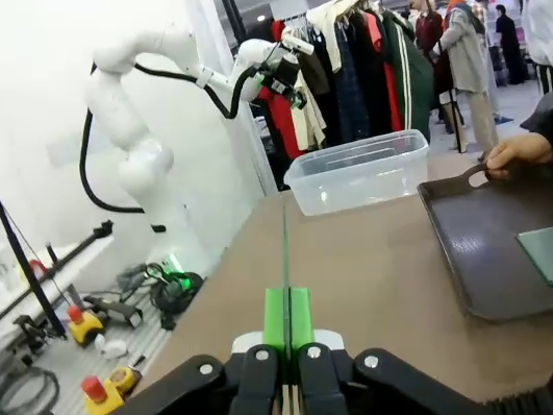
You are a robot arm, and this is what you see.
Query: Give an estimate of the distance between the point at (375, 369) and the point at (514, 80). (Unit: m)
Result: 7.03 meters.
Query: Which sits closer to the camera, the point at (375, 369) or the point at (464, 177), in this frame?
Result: The point at (375, 369).
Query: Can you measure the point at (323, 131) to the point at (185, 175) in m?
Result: 0.81 meters.
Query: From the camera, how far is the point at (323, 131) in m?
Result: 2.03 meters.
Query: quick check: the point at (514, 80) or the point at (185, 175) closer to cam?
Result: The point at (185, 175).
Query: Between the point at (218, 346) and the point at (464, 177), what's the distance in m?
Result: 0.48 meters.
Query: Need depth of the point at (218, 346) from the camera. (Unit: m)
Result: 0.51 meters.
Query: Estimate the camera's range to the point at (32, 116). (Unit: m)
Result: 2.21 meters.
